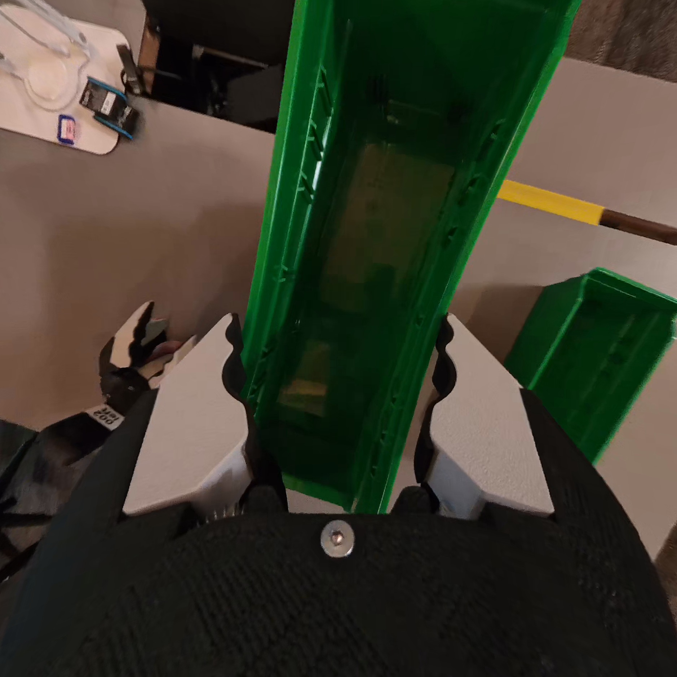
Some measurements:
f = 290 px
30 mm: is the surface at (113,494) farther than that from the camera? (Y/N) Y
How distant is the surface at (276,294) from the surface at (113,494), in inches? 5 in
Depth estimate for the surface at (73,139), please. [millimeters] 442 mm
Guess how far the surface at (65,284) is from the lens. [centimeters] 48 cm
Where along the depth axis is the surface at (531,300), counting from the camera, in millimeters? 405 mm
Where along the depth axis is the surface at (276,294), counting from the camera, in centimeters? 16 cm
